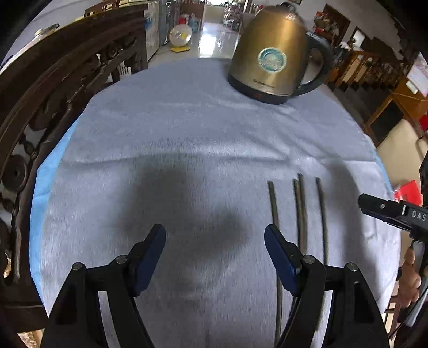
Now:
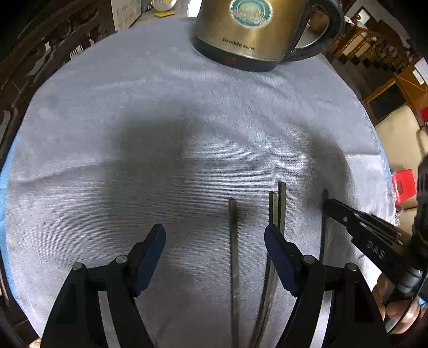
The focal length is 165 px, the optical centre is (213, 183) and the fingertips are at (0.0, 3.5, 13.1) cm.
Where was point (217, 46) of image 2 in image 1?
[248, 85]
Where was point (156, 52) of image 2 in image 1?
[202, 84]
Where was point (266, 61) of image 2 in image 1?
[282, 96]
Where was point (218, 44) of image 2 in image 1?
[249, 83]
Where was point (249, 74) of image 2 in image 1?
[271, 106]
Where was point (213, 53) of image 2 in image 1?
[246, 90]
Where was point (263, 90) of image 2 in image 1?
[280, 116]
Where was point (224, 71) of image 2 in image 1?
[254, 103]
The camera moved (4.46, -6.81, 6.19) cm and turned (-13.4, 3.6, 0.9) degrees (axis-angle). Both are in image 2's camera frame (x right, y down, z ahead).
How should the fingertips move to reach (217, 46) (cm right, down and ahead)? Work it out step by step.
Match in image 1: (248, 85)
Lens distortion: too large to triangulate
Depth ≈ 16.7 cm
Right of the camera ≈ 0.5 cm
Down from the camera ≈ -18.9 cm
From the fingertips = (right, down, depth) - fingertips = (0.5, -18.9, 16.7) - (0.0, 3.5, 13.1) = (0.5, -22.4, 3.6) cm
Between the fingers? no
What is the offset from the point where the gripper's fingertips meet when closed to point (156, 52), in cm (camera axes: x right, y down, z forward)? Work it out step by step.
Match in image 1: (202, 84)
Lens distortion: too large to triangulate
Depth ≈ 18.0 cm
Right of the camera ≈ -8.8 cm
Down from the camera ≈ -20.1 cm
From the fingertips = (right, down, depth) - fingertips = (-8.8, -20.1, 18.0) - (0.0, 3.5, 13.1) = (-8.8, -23.6, 4.9) cm
Between the fingers? no
